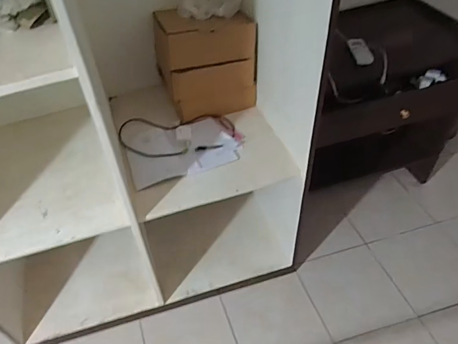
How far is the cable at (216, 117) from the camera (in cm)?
123.9
